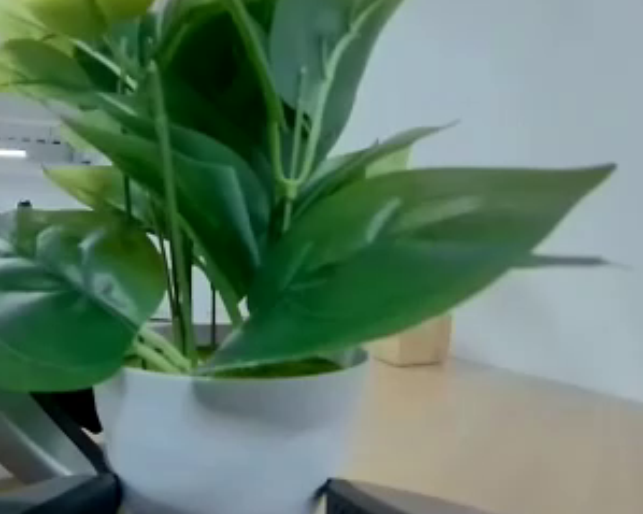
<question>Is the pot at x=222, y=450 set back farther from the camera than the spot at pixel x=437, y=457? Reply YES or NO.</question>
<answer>NO.</answer>
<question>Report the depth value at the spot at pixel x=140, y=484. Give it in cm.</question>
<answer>6.4 cm.</answer>
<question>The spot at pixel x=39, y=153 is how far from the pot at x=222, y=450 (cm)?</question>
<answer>522.5 cm.</answer>
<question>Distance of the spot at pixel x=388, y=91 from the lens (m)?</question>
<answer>0.762 m.</answer>
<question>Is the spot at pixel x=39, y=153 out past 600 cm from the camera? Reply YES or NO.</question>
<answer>NO.</answer>
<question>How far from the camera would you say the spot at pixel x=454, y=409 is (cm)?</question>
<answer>34.8 cm.</answer>
